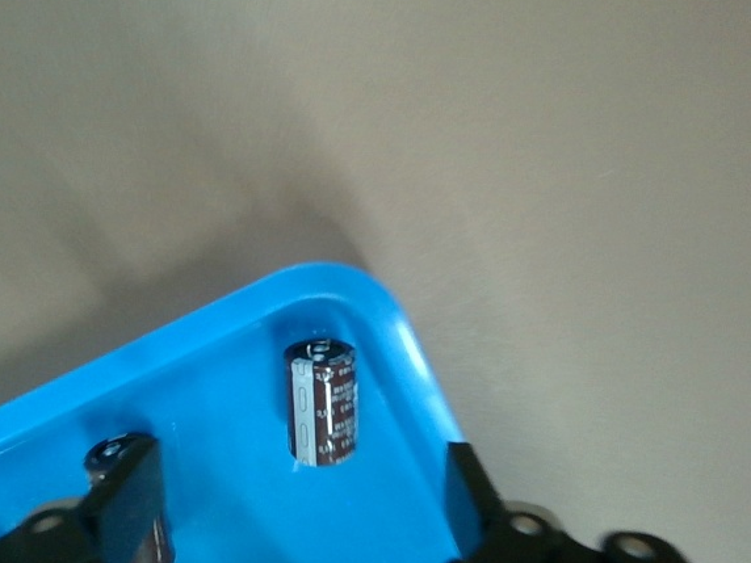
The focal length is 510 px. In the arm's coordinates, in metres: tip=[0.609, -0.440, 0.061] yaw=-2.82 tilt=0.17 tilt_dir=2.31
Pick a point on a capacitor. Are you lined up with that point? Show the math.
Capacitor: pixel (321, 365)
Where the gripper would land: (302, 409)
Error right in the image ≈ 0.008 m
Error up in the image ≈ 0.018 m
Image right, in the arm's axes = (cos(yaw), sin(yaw)) = (cos(-2.82), sin(-2.82)) = (-0.949, -0.316)
Image up, in the arm's axes = (-sin(yaw), cos(yaw)) = (0.316, -0.949)
Move = error right × image right + error up × image up = 0.008 × (-0.949, -0.316) + 0.018 × (0.316, -0.949) = (-0.002, -0.020) m
Goal = tip + move = (0.609, -0.440) + (-0.002, -0.020) = (0.607, -0.460) m
Distance to move = √((-0.002)² + (-0.020)²) = 0.02010 m
Lined up (within 0.02 m)? 0.02010 ≥ 0.02, so no
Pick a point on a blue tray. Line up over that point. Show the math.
Blue tray: pixel (259, 520)
Where the gripper would land: (302, 409)
Error right in the image ≈ -0.022 m
Error up in the image ≈ -0.071 m
Image right, in the arm's axes = (cos(yaw), sin(yaw)) = (cos(-2.82), sin(-2.82)) = (-0.949, -0.316)
Image up, in the arm's axes = (-sin(yaw), cos(yaw)) = (0.316, -0.949)
Move = error right × image right + error up × image up = -0.022 × (-0.949, -0.316) + (-0.071) × (0.316, -0.949) = (-0.002, 0.074) m
Goal = tip + move = (0.609, -0.440) + (-0.002, 0.074) = (0.607, -0.366) m
Distance to move = √((-0.002)² + 0.074²) = 0.074 m
Already lined up (within 0.02 m)? 0.074 ≥ 0.02, so no
